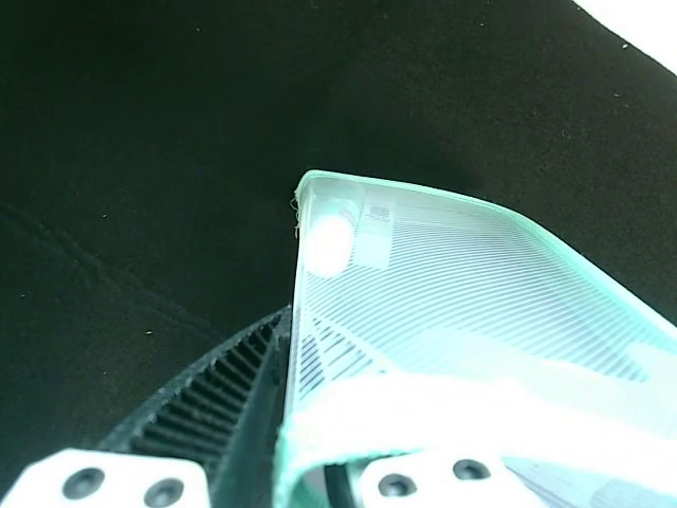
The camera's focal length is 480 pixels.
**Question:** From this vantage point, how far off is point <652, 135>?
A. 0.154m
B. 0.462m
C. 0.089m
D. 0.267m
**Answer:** D

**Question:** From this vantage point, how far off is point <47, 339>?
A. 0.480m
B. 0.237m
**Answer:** B

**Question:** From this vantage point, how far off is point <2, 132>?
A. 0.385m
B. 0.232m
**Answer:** B

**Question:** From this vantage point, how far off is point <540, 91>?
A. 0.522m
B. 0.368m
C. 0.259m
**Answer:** C

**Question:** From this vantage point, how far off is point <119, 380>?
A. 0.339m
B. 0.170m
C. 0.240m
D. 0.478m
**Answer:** C

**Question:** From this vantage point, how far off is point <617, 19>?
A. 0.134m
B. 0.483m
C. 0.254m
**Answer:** C

